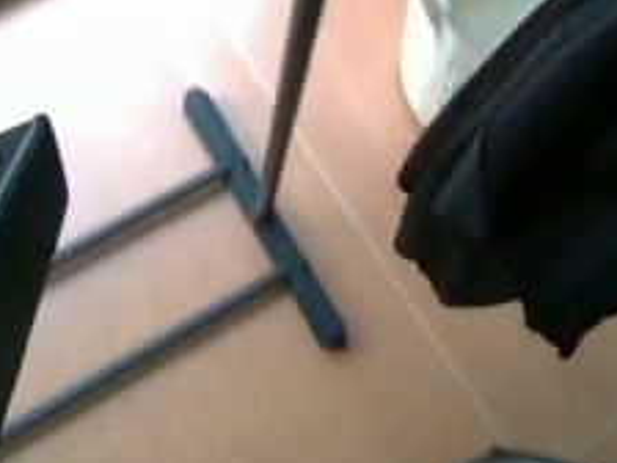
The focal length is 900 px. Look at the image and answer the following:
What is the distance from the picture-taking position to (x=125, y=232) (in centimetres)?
121.4

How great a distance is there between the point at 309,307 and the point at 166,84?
14.55 inches

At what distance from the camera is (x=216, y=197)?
1.245 meters

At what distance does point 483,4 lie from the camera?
4.449ft

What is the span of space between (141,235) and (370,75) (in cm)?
40.8

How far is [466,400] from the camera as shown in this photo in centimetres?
125.4

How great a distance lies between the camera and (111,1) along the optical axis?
1.262 metres

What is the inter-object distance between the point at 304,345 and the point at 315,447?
135 millimetres

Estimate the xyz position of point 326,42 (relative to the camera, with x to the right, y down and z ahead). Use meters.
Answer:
(0.028, -0.282, 1.322)

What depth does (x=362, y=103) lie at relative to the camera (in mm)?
1310

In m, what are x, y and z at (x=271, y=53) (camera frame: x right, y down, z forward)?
(-0.052, -0.259, 1.294)

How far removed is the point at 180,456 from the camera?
1179mm

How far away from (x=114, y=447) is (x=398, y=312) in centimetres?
41.6

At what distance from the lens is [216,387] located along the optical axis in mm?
1202

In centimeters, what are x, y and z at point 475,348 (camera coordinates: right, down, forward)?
(23.6, 16.3, 126.8)

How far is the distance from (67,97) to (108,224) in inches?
7.35

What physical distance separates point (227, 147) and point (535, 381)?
54.5 cm

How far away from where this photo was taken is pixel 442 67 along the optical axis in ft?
3.505
